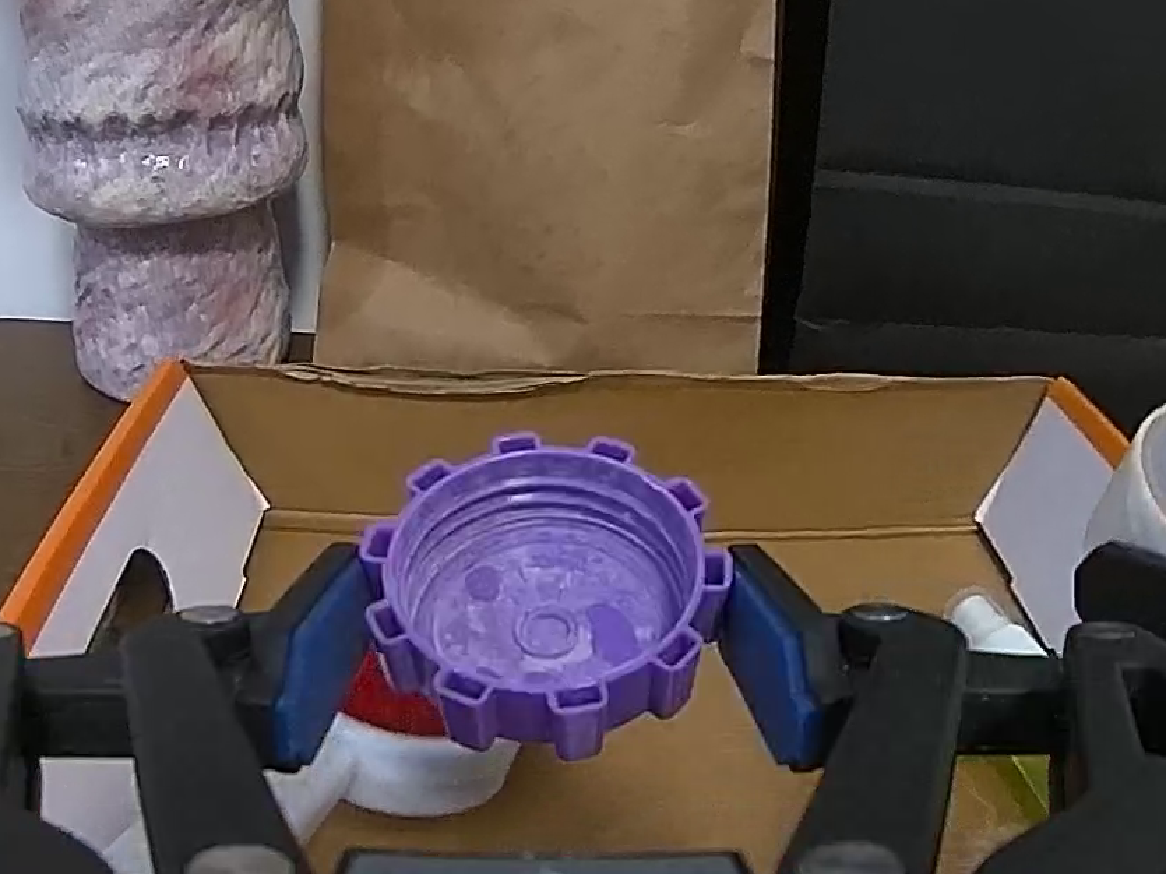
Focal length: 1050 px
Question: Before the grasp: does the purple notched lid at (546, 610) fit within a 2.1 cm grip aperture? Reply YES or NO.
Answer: NO

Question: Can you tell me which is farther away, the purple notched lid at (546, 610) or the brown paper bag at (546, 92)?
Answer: the brown paper bag

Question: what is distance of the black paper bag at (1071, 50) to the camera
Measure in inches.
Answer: 14.9 in

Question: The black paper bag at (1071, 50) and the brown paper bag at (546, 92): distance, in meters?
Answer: 0.223 m

